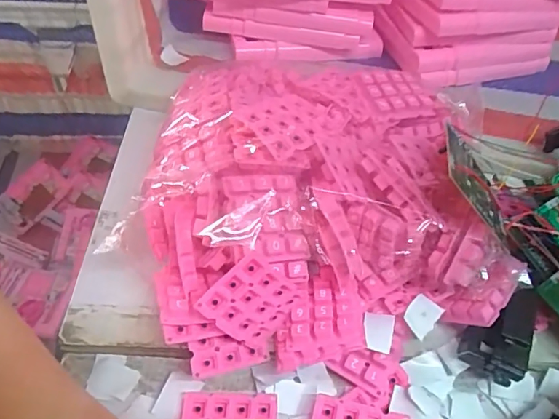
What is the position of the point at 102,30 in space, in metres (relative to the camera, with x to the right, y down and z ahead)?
(-0.149, -0.151, 0.409)

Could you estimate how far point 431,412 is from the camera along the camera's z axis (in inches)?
11.94

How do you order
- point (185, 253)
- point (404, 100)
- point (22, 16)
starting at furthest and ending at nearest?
point (22, 16) → point (404, 100) → point (185, 253)

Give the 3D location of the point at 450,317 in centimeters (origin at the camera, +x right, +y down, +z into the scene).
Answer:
(12.1, 7.7, 33.6)

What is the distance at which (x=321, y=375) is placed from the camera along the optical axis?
32.6 cm

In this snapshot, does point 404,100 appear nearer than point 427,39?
Yes

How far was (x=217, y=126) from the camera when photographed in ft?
1.092

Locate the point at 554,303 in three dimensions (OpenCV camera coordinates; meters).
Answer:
(0.192, 0.066, 0.329)

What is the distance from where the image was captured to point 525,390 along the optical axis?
1.088 ft

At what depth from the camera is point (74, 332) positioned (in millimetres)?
322

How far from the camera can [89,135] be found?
51.19 inches

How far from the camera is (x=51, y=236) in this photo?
114.5cm

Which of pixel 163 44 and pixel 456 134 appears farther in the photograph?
pixel 163 44

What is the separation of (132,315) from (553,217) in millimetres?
310

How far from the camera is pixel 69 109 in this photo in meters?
1.223

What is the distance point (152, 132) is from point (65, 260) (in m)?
0.769

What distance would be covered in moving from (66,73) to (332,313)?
40.75 inches

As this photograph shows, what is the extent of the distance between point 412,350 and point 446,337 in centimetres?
2.9

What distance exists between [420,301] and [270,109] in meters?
0.171

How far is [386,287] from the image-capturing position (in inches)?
13.72

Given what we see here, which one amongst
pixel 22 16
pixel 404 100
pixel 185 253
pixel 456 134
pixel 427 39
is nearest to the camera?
pixel 185 253

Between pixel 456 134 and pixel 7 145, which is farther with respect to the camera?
pixel 7 145

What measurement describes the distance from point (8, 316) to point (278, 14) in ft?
1.177
